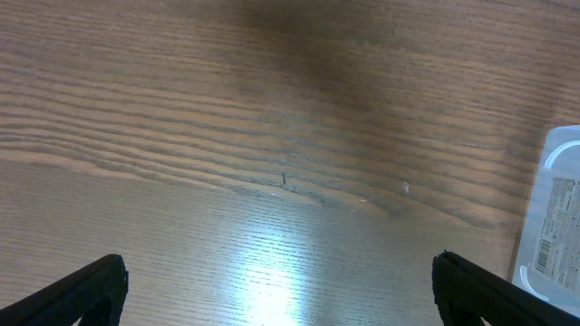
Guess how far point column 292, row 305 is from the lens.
10.8 inches.
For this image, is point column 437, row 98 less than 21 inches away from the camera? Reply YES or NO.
YES.
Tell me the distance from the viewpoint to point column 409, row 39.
9.9 inches.
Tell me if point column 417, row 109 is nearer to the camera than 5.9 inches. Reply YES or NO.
NO.
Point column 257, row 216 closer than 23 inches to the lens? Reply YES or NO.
YES.
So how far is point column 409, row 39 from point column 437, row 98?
2.2 inches.
